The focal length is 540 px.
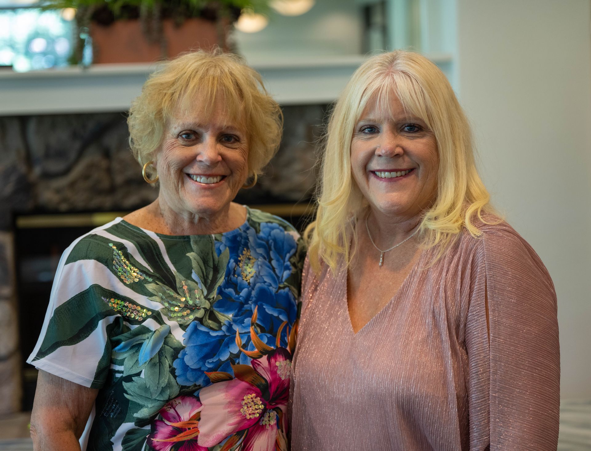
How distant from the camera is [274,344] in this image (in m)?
1.28

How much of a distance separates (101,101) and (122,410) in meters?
1.63

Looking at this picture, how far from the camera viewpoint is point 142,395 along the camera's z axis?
1.14m

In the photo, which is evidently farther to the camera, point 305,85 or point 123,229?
point 305,85

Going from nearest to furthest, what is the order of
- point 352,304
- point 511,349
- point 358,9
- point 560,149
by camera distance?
point 511,349, point 352,304, point 560,149, point 358,9

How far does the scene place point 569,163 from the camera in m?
2.27

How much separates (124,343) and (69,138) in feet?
5.60

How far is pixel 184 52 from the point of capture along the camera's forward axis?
201 cm

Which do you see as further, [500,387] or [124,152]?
[124,152]

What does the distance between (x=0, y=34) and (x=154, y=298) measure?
2103 millimetres

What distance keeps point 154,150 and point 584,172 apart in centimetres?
184

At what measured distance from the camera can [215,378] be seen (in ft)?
3.90

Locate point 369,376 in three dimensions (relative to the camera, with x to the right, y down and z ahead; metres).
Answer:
(0.16, 0.32, 1.14)

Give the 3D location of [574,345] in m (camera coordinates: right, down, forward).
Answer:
(1.17, 0.50, 2.27)

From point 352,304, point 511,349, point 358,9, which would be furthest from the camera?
point 358,9

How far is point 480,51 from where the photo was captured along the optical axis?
227 cm

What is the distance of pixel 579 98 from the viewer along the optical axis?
2.25m

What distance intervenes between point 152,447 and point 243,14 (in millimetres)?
1965

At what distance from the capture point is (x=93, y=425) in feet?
3.90

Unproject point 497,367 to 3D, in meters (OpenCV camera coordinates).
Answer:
(0.40, 0.28, 1.06)

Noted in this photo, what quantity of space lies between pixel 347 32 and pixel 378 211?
1.98m

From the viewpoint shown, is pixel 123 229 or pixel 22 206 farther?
pixel 22 206

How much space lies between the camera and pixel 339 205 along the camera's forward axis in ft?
4.57
